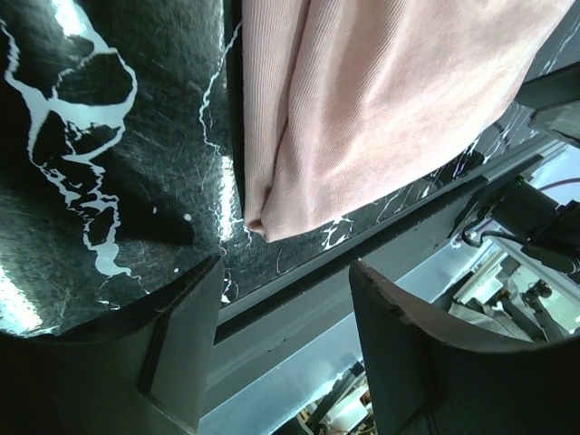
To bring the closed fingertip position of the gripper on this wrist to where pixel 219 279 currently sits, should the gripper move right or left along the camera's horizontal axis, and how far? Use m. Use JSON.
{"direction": "left", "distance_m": 0.027}

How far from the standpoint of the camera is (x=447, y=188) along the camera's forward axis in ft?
1.15

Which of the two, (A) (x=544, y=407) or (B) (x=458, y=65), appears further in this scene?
(B) (x=458, y=65)

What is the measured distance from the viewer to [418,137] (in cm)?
16.2

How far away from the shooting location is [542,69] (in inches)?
10.96

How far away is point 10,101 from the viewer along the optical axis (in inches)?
2.96

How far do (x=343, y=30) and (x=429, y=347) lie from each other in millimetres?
87

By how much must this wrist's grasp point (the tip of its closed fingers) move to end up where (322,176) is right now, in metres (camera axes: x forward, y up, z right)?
(0.001, 0.038, 0.015)

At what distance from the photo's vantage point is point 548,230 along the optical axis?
16.40 inches

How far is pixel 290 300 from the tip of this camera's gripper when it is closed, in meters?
0.12

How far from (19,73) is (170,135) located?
39mm

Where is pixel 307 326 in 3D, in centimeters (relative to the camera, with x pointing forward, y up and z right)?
(32.5, -9.7, 1.5)

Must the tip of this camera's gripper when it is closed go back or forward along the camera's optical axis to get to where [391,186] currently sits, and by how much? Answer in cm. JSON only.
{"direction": "forward", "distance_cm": 3.3}

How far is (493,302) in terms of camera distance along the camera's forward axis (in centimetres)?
141.2

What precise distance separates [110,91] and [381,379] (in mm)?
108

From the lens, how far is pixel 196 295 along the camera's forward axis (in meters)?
0.11

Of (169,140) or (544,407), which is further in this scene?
(169,140)

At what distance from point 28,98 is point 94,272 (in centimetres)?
6.5

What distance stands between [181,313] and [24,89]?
0.06 metres

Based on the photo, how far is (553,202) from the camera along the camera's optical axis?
434 millimetres

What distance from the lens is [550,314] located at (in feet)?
4.14

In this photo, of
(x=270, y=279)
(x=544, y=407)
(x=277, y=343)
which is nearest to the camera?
(x=544, y=407)

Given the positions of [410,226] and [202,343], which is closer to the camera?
[202,343]

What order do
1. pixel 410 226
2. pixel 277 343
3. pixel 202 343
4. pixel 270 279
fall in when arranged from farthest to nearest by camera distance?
pixel 410 226 → pixel 277 343 → pixel 270 279 → pixel 202 343

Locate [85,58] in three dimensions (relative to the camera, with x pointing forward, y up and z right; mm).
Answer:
(79, 37, -46)

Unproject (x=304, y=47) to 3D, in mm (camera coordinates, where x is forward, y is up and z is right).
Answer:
(101, 50, 4)
